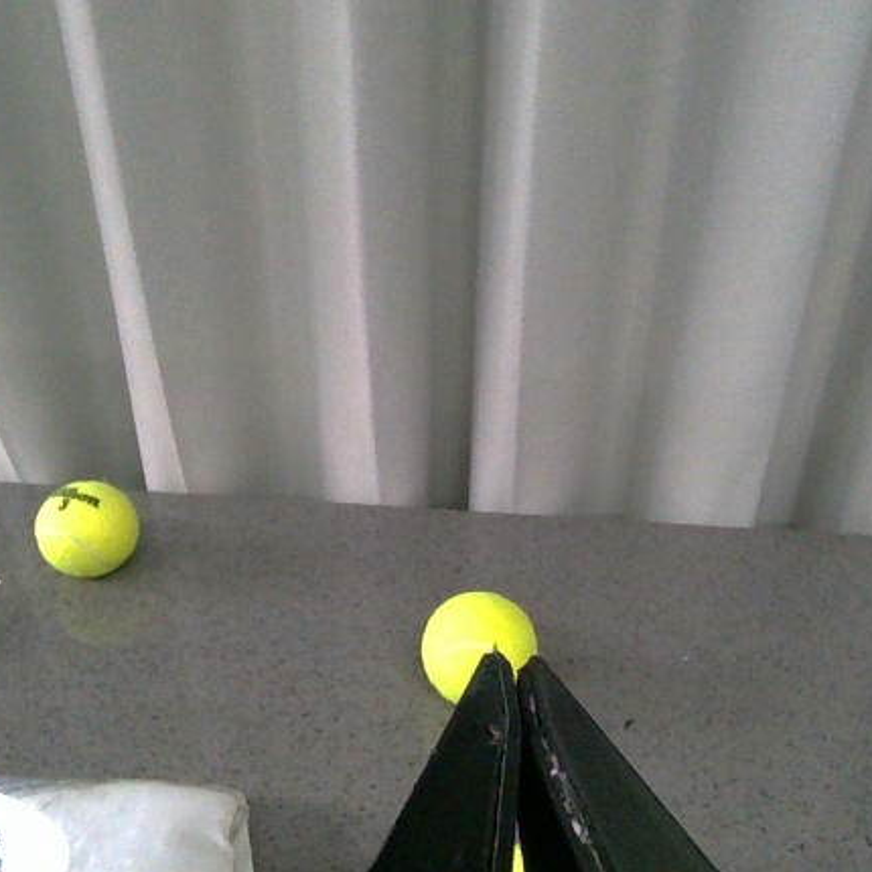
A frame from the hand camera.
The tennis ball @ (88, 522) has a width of 7 cm.
